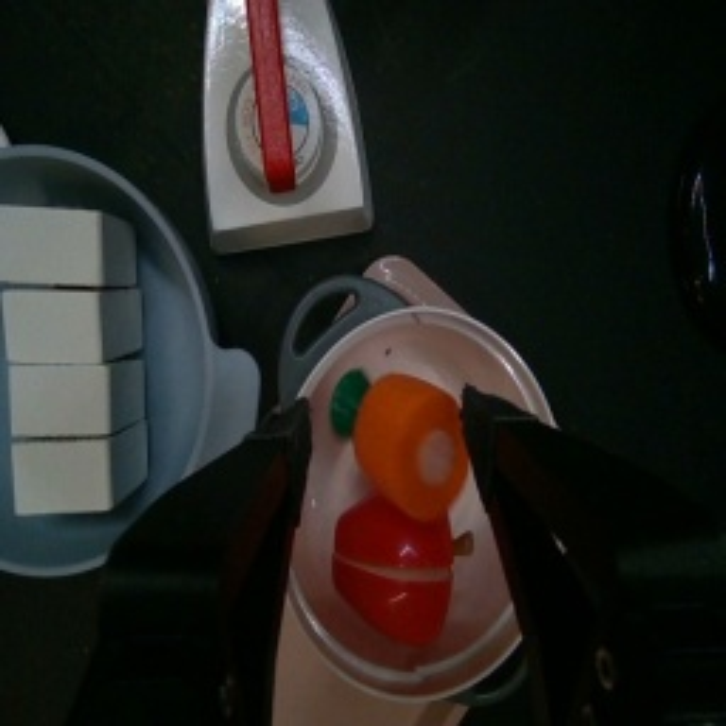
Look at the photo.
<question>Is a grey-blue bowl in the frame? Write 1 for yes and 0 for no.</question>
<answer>1</answer>
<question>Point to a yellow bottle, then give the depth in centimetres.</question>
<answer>not found</answer>
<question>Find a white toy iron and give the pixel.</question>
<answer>(x=279, y=120)</answer>
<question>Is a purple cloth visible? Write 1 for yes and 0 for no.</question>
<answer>0</answer>
